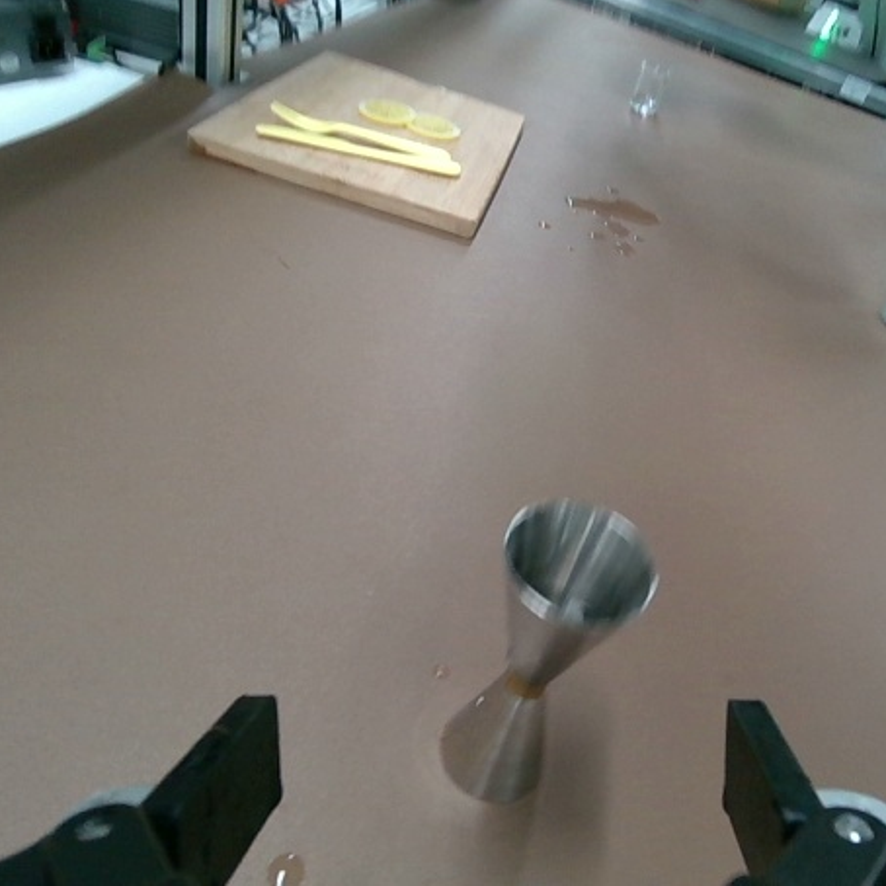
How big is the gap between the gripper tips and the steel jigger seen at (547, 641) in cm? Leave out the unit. 8.4
